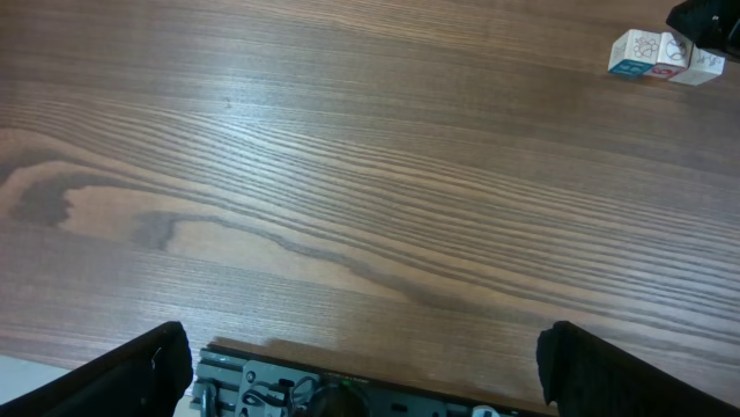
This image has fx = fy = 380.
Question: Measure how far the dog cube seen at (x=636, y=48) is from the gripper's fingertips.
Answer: 41.1 cm

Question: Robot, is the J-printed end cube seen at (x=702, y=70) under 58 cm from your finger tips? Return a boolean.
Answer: true

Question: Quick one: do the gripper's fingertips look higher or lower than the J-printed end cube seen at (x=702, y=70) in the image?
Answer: lower

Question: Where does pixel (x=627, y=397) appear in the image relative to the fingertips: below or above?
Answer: below

